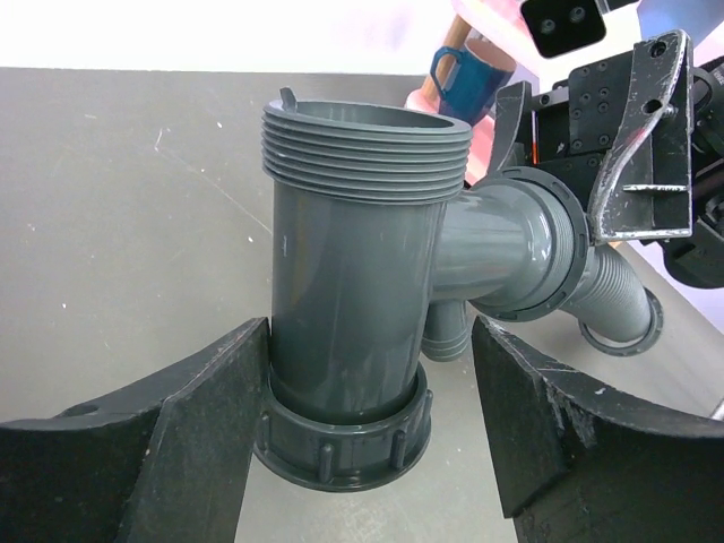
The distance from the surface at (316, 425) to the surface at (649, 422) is 87 mm.
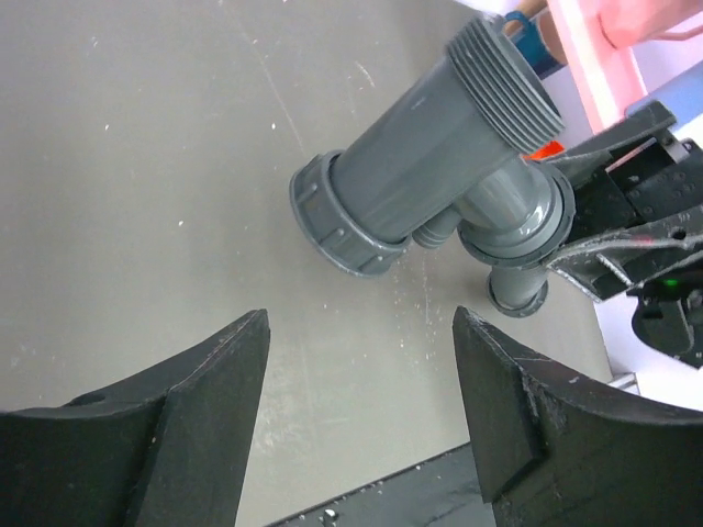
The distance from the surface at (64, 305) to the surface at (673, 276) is 502 mm.
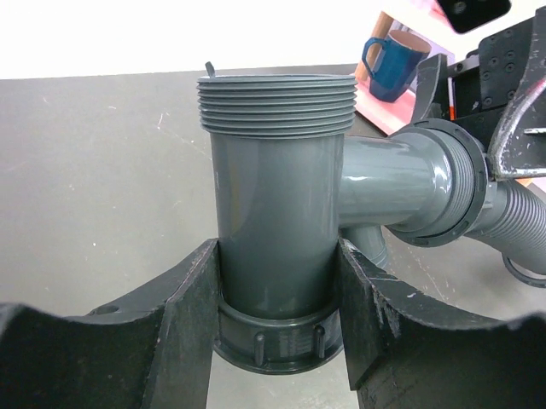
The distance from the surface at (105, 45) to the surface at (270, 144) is 578 mm.
